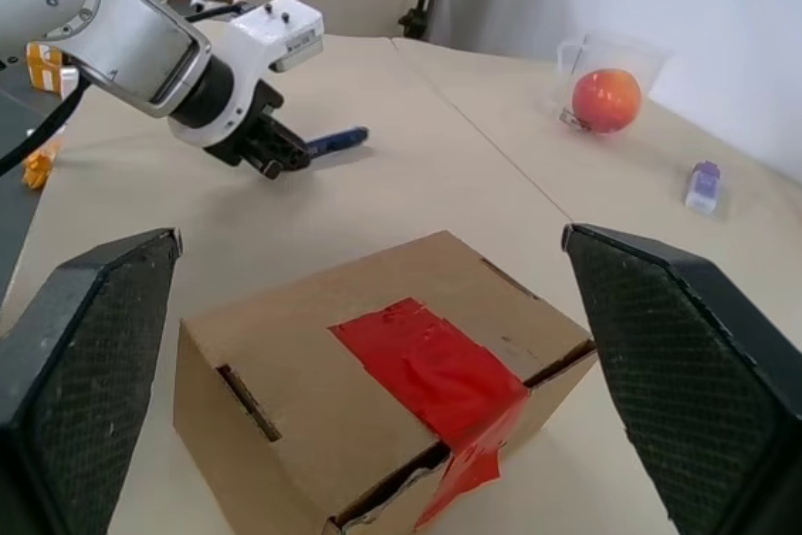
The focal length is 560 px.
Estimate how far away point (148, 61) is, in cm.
30.8
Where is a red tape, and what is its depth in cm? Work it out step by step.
Pixel: (449, 381)
Edges: (403, 299), (482, 482)
Apparent span = √((482 - 403)² + (482 - 299)²) = 199 px
Actual span ≈ 7.4 cm
Distance = focal length · actual span / apparent span = 560 · 7.4 / 199 = 20.8 cm
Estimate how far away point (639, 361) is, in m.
0.080
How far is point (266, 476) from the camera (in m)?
0.167
